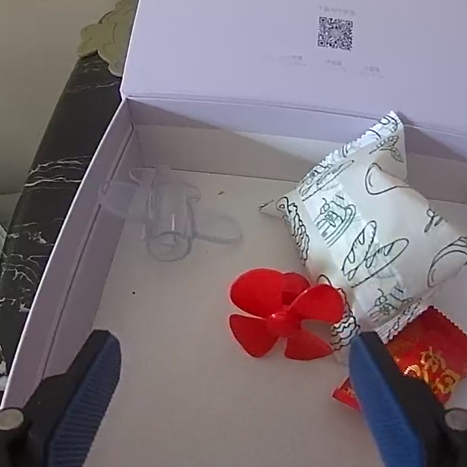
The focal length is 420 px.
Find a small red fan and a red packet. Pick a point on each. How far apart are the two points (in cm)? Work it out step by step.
Small red fan: at (281, 301), depth: about 17.1 cm
Red packet: at (430, 350), depth: about 16.7 cm
Gap across the image: about 7.4 cm
Depth gap = 17.1 - 16.7 = 0.4 cm
Total distance = sqrt(gap across the image^2 + depth gap^2) = sqrt(7.4^2 + 0.4^2) = 7.4 cm
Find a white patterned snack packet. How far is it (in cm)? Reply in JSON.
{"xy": [367, 234], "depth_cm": 17.1}
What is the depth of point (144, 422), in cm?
16.9
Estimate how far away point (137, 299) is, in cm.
20.4
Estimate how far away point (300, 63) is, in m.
0.21
